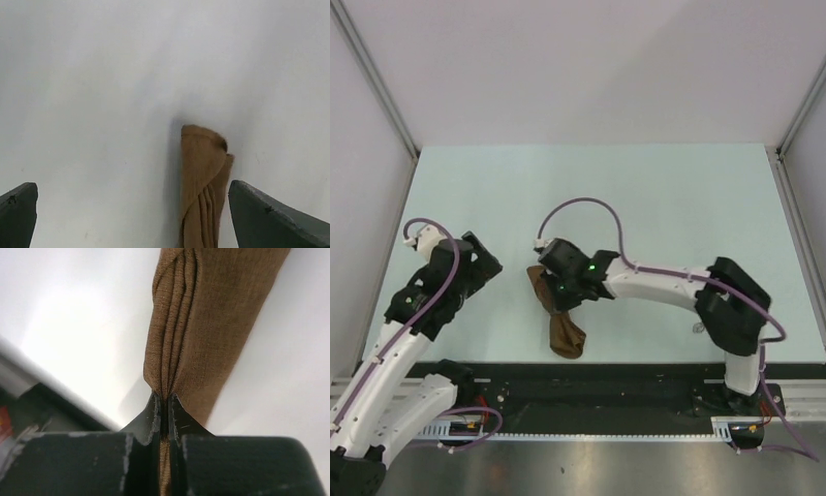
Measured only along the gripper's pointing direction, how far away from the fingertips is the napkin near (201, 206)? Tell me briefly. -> 0.070 m more.
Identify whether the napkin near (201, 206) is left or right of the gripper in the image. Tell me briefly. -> The napkin near (201, 206)? right.
